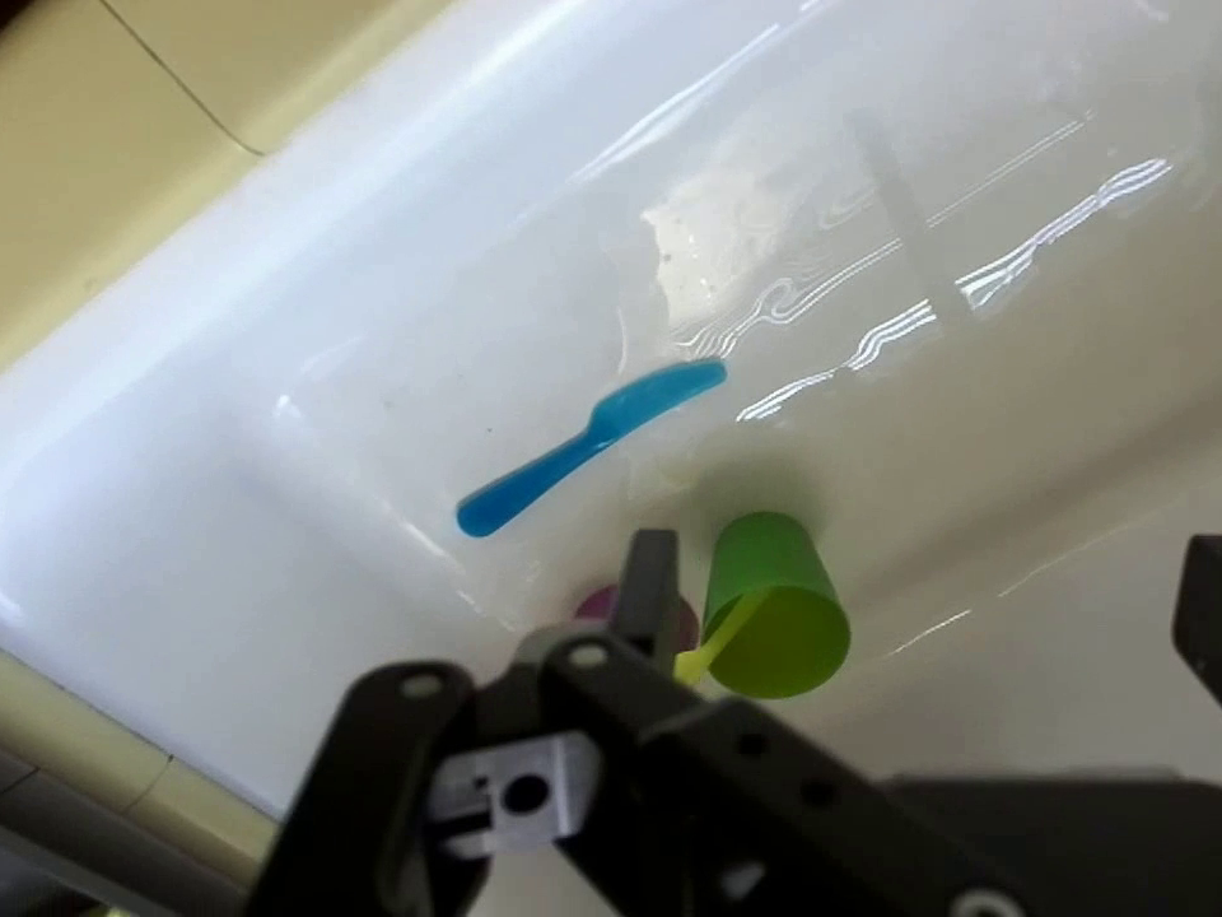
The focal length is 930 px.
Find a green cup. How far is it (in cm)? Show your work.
Position in the image: (783, 653)
Edges: (756, 514), (787, 696)
Span in pixels = √((787 - 756)² + (696 - 514)²) = 185 px
Actual span ≈ 9.9 cm
Distance = focal length · actual span / span in pixels = 930 · 9.9 / 185 = 49.8 cm
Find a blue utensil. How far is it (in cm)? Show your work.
Position in the image: (675, 383)
Edges: (458, 525), (709, 359)
Span in pixels = √((709 - 458)² + (525 - 359)²) = 301 px
Actual span ≈ 16.8 cm
Distance = focal length · actual span / span in pixels = 930 · 16.8 / 301 = 51.9 cm
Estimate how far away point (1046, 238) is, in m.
0.462
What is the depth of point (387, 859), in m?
0.082
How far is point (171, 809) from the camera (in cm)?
38.4
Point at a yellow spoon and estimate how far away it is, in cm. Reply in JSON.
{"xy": [704, 653], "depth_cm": 46.6}
